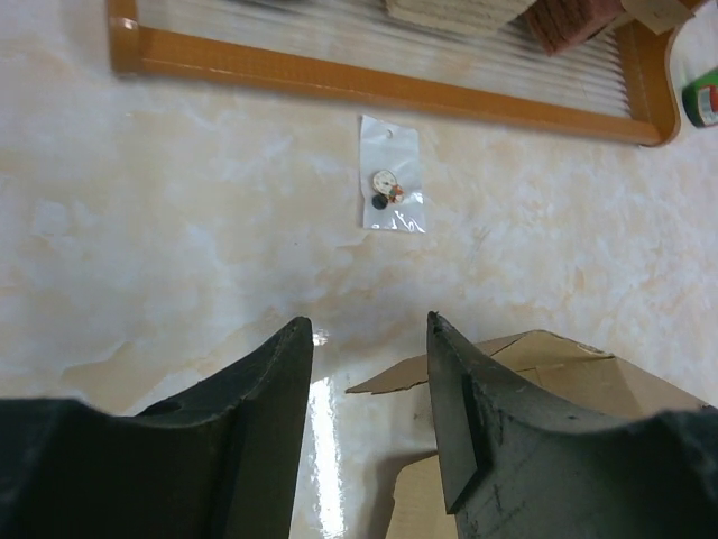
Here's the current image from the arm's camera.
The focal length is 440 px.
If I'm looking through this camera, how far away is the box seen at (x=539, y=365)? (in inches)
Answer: about 8.4 in
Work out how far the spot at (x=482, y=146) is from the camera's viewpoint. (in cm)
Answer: about 34.4 cm
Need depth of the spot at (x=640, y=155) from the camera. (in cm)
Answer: about 46.0 cm
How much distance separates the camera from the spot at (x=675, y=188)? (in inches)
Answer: about 19.2 in
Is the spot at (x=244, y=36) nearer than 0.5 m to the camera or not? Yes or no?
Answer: yes
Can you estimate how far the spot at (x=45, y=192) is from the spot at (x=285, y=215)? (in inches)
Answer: about 4.5 in
